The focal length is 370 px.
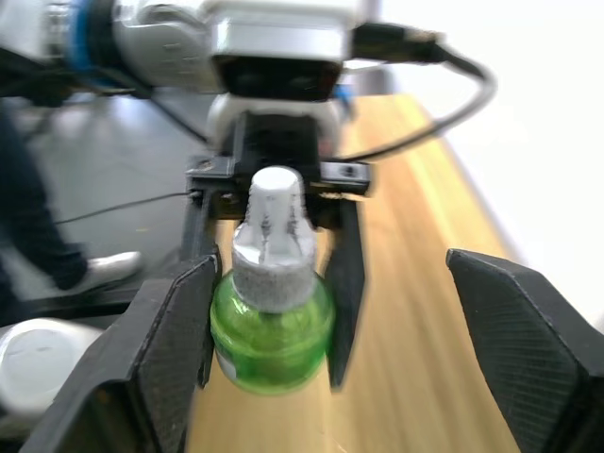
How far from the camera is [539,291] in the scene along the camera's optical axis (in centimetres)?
7.2

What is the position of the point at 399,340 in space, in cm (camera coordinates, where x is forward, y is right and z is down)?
(29.4, 7.9, 9.2)

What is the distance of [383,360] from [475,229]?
0.622 feet

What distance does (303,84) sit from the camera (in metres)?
0.127

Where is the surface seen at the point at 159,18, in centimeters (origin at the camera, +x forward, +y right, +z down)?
(20.5, -8.1, -11.8)

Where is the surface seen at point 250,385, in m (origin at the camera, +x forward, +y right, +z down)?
(0.116, -0.016, 0.050)

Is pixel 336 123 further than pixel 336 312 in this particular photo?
Yes

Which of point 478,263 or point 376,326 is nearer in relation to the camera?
point 478,263

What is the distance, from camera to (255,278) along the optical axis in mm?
101

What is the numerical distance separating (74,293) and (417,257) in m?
1.006

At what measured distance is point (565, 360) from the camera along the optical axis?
0.198 ft

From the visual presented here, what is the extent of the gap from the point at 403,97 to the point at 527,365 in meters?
0.636

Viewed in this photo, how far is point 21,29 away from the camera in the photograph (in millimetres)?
228

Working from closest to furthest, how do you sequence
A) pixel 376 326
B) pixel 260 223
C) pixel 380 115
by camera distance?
pixel 260 223 < pixel 376 326 < pixel 380 115

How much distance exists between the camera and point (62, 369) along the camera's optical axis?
312mm

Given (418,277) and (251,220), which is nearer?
(251,220)

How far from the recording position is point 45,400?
299 millimetres

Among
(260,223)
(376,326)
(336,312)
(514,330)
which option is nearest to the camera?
(514,330)

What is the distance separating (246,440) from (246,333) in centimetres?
17.6

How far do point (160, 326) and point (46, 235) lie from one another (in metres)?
1.040

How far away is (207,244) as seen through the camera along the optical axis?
0.461ft

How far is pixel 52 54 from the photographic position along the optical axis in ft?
0.763

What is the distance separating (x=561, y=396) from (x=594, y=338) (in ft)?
0.038
